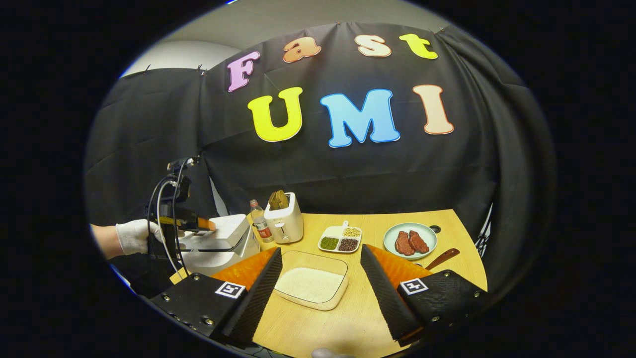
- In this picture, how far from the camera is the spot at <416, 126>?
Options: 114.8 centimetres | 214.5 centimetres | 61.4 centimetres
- 61.4 centimetres
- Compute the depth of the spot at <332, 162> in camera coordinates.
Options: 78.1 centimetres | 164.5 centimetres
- 78.1 centimetres
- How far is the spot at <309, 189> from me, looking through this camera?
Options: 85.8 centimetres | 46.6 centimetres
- 85.8 centimetres
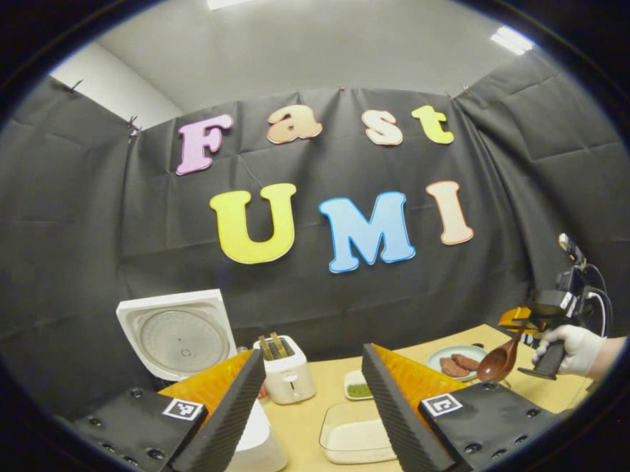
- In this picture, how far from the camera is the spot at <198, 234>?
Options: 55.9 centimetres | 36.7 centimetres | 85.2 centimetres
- 85.2 centimetres
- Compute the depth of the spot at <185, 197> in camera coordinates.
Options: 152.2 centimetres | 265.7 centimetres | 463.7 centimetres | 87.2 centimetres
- 87.2 centimetres
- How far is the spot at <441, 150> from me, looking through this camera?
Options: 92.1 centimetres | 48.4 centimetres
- 92.1 centimetres
